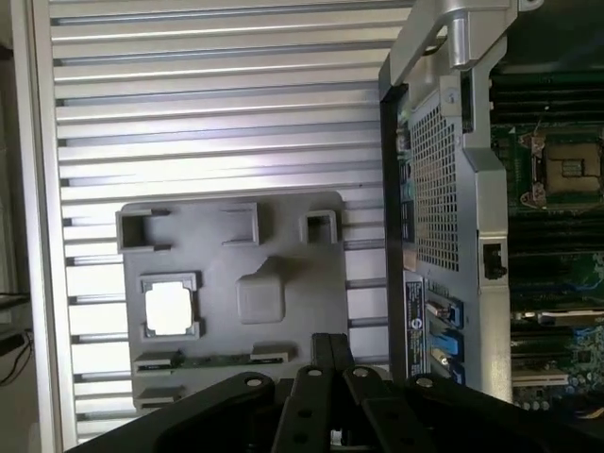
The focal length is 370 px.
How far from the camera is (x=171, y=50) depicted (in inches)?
14.31

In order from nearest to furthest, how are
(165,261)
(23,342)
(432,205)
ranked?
1. (432,205)
2. (165,261)
3. (23,342)

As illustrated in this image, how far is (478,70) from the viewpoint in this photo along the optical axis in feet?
0.703

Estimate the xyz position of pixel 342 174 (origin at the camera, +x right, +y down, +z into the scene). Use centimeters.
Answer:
(4.0, -5.6, 36.7)

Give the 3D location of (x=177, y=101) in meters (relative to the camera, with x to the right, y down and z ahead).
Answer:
(-0.122, -0.128, 0.365)

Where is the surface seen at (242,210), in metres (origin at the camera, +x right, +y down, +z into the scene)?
(-0.055, -0.018, 0.344)

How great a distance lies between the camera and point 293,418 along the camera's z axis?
8.1 centimetres

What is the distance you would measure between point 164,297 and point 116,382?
10.8 centimetres

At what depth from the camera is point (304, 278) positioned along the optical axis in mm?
364

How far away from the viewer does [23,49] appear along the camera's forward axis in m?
0.361

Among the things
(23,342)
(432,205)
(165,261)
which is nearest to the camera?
(432,205)

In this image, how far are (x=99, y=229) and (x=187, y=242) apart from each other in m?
0.091

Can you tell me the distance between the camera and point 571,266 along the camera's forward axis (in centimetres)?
35.4

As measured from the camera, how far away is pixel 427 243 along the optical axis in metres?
0.282

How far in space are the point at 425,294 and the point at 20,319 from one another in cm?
134.0

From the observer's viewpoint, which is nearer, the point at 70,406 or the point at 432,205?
the point at 432,205

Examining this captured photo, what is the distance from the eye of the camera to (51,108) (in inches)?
14.31

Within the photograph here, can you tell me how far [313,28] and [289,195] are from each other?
0.545ft

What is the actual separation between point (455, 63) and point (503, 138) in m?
0.176

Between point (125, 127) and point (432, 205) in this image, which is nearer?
point (432, 205)

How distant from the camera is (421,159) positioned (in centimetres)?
28.8

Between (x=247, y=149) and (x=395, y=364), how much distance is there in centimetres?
25.4

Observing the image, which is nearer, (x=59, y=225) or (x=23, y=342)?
(x=59, y=225)
